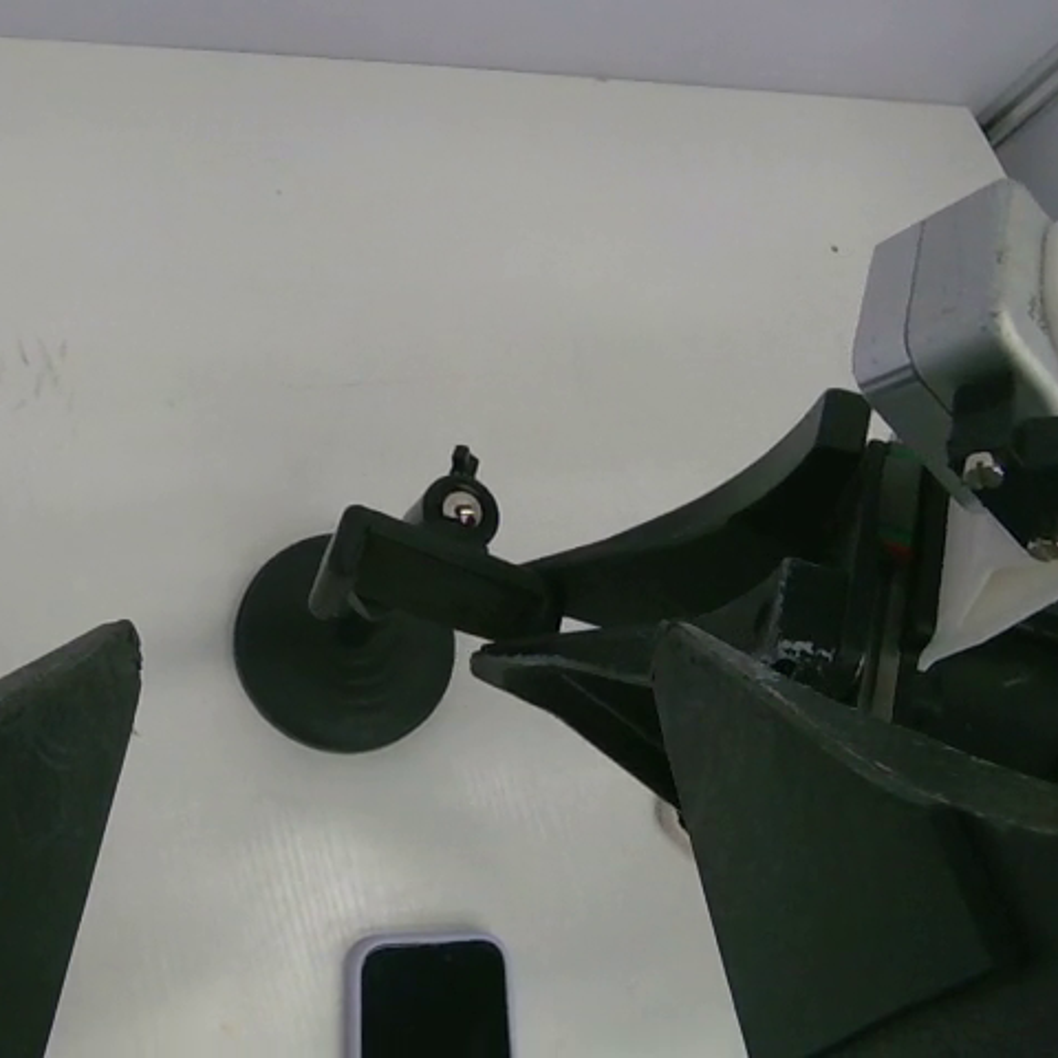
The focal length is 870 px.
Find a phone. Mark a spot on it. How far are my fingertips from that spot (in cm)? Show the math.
Where the fingertips would meet: at (394, 642), depth ≈ 14.9 cm
Phone: at (426, 997), depth ≈ 38.5 cm
Forward = object depth - fingertip depth = 38.5 - 14.9 = 23.6 cm
Right of the fingertips ≈ 1.2 cm
Down from the fingertips ≈ 18.6 cm
Total distance = sqrt(forward^2 + right^2 + down^2) = sqrt(23.6^2 + 1.2^2 + 18.6^2) = 30.1 cm
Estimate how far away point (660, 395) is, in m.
0.562
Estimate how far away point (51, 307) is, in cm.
46.5
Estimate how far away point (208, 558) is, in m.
0.438
